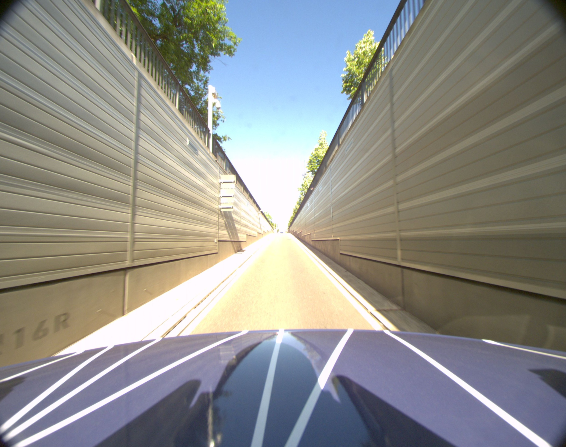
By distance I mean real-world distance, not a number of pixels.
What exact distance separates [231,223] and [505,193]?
10.4 meters

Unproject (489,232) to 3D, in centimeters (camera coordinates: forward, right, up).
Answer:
(204, 206, -9)

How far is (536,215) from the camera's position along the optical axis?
167 cm

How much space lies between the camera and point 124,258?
3.57 metres

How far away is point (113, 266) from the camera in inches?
131

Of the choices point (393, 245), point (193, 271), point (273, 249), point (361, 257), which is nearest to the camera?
point (393, 245)

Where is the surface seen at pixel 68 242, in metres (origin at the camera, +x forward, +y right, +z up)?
(2.63, -2.80, -0.25)

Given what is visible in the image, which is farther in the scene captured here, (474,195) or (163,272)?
(163,272)

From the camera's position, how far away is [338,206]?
25.0 ft

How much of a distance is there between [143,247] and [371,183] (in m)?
5.08

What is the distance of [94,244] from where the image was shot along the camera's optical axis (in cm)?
302

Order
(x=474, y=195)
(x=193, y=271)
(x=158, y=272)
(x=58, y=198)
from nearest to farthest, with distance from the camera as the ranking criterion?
1. (x=474, y=195)
2. (x=58, y=198)
3. (x=158, y=272)
4. (x=193, y=271)

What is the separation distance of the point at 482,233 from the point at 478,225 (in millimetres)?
84

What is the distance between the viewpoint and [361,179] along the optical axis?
5237mm

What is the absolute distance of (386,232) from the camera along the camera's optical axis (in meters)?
4.03

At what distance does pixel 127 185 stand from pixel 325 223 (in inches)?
316

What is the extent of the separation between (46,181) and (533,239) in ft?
16.3

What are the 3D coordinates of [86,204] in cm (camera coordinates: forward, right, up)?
(289, -280, 26)

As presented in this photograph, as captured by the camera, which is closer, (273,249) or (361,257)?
(361,257)

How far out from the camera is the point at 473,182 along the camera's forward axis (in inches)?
86.6

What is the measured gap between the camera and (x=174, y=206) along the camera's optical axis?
207 inches

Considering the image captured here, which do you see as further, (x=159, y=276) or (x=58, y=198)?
(x=159, y=276)

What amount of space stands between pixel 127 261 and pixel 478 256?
16.7 ft
